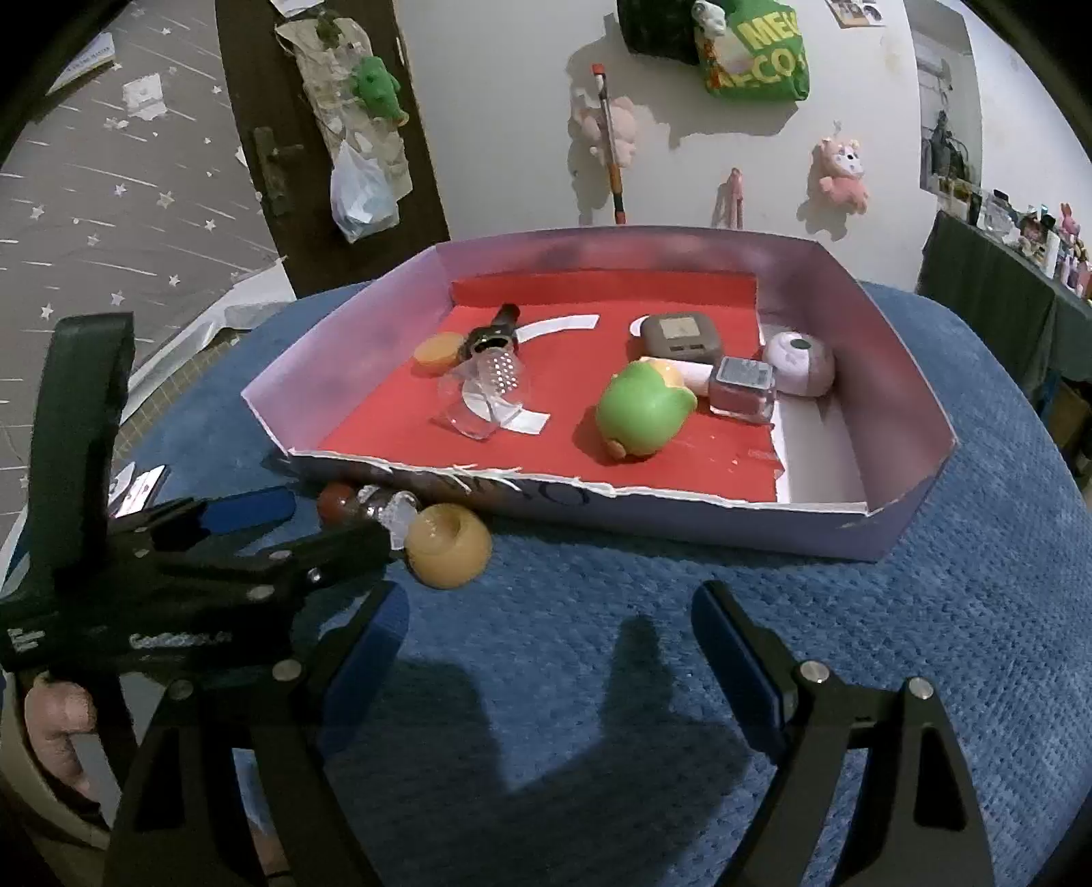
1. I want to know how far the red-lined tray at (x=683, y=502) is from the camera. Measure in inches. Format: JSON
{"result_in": 5.1}
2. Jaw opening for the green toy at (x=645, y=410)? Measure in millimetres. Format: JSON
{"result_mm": 41}
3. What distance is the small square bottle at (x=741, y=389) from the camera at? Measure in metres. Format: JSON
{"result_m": 0.187}
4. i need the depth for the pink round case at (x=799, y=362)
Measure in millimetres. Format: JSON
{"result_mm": 194}
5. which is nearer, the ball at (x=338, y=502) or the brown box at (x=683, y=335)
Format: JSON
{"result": "ball"}
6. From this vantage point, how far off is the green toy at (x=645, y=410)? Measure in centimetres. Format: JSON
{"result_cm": 17.6}
